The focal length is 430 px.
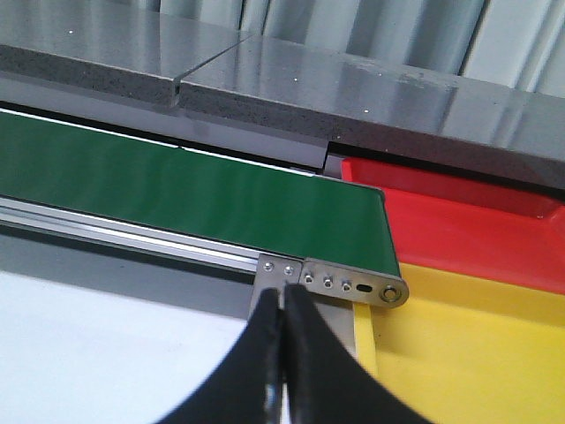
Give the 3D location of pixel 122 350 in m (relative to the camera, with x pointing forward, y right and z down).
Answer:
(0.309, -0.111, 0.105)

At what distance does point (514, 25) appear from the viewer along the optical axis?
1.096 m

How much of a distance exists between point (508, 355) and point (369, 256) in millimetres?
151

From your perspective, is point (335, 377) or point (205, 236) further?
point (205, 236)

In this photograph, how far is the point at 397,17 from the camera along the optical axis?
1152 millimetres

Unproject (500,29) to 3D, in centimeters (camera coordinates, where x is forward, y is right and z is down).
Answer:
(110.5, 55.7, -43.3)

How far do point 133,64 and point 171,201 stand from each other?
35.8 cm

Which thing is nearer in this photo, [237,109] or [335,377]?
[335,377]

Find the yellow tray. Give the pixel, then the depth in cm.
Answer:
(468, 345), 37.0 cm

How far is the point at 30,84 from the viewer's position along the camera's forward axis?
627 millimetres

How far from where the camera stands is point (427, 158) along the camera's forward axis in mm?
603

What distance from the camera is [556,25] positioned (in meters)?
1.074

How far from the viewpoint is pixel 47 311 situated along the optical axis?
12.93 inches

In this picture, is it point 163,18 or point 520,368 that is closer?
point 520,368

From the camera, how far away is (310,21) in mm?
1164

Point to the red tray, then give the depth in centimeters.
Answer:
[477,225], 57.9 centimeters

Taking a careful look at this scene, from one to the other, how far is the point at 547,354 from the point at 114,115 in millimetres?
601

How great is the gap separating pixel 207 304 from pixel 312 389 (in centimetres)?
30.8

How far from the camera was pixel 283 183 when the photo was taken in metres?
0.433
